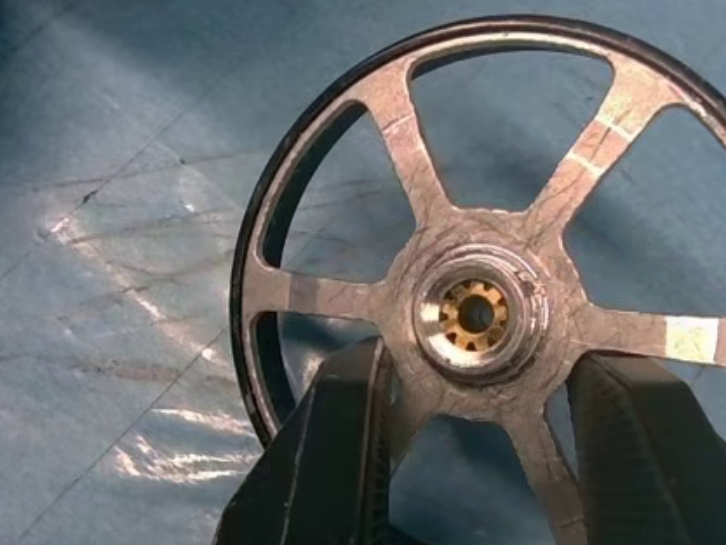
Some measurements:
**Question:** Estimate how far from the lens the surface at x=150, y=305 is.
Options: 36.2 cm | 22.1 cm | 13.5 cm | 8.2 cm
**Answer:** 13.5 cm

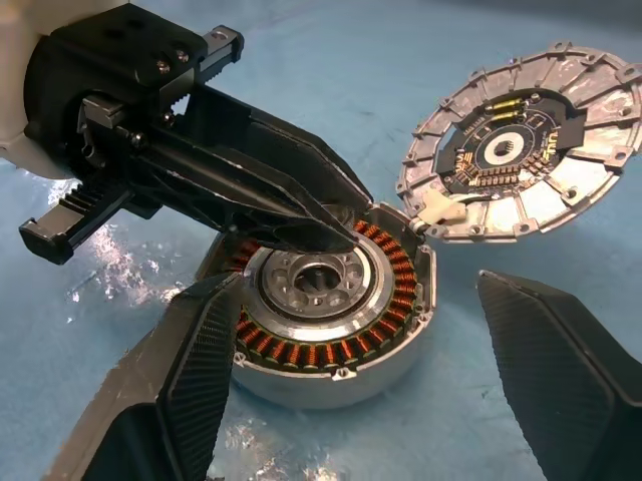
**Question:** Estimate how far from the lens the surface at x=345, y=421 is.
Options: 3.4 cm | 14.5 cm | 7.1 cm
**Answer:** 14.5 cm

